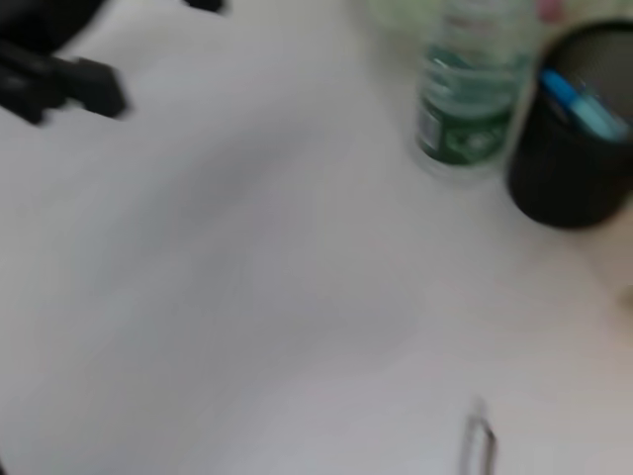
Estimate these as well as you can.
Which has the larger depth value, point (113, 340) or point (172, 75)?
Point (172, 75), it's more distant.
Which is at less depth: point (165, 168) or point (362, 389)?
Point (362, 389) is in front.
distance point (80, 316) and point (352, 335)
Report lengths in cm.
The distance is about 18.1 cm.
Compute the depth of point (80, 316) in camera coordinates. Report lengths in cm.
It's 40.0 cm away.
Please report the distance between the lens and point (59, 357). Report lengths in cm.
That's 38.9 cm.
